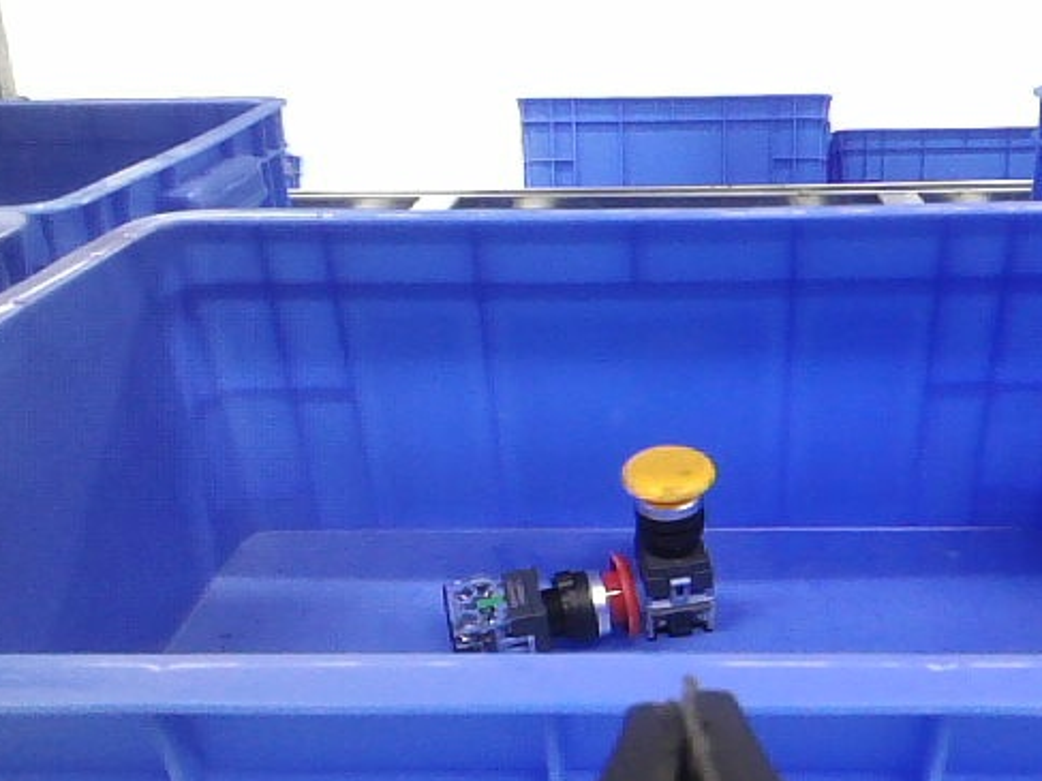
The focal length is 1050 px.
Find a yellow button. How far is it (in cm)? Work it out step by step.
Pixel: (666, 476)
Edges: (623, 476), (715, 476)
Apparent size = 715 - 623 = 92 px
Physical size: about 3.7 cm
Distance from the camera = focal length * physical size / apparent size = 1050 * 3.7 / 92 = 42.2 cm
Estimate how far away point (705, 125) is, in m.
1.354
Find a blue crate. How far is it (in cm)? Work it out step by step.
Pixel: (638, 140)
Edges: (525, 143), (829, 138)
Apparent size = sqrt((829 - 525)^2 + (143 - 138)^2) = 304 px
Physical size: about 39.4 cm
Distance from the camera = focal length * physical size / apparent size = 1050 * 39.4 / 304 = 136.1 cm
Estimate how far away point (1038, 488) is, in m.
0.496
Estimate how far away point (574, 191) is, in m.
1.081
